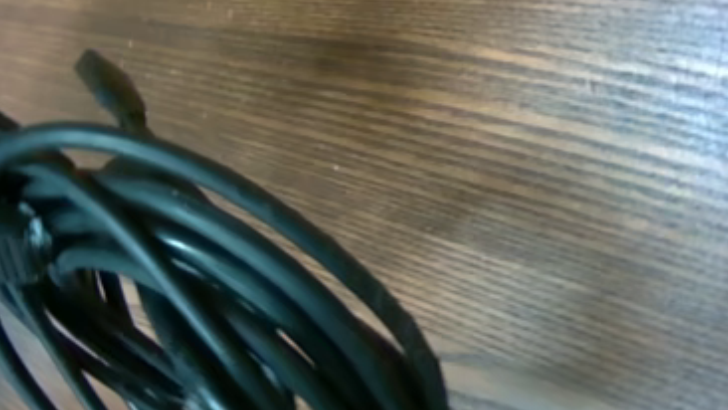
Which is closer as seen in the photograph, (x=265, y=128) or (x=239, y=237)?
(x=239, y=237)

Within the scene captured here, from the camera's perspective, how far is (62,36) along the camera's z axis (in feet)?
1.06

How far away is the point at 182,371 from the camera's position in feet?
0.28

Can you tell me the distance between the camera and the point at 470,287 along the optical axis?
20.5cm

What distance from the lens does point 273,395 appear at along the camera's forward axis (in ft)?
0.28

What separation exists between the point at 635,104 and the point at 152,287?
0.14m

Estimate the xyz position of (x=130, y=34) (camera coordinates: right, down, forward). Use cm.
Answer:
(-10.8, -7.8, 29.3)

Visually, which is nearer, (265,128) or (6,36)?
(265,128)

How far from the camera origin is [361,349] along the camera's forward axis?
0.282ft

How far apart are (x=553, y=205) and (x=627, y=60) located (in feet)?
0.14

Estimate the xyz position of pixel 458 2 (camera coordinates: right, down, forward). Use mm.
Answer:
(29, -63, 202)

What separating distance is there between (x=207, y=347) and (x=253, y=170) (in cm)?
17.5

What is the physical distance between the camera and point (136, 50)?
0.955 feet

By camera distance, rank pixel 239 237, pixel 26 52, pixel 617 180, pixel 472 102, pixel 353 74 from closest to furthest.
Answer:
pixel 239 237 < pixel 617 180 < pixel 472 102 < pixel 353 74 < pixel 26 52

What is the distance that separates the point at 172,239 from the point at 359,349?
0.094 ft

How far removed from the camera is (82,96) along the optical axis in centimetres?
31.8

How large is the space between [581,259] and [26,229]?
14.6 cm

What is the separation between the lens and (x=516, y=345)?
7.79 inches

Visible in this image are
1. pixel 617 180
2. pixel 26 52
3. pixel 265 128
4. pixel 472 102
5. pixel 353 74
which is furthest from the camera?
pixel 26 52

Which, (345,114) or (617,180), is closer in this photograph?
(617,180)

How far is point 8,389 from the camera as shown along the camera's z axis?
37.9cm

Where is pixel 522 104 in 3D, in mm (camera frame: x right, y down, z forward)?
(46, -30, 193)

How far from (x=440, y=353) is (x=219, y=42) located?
0.15m
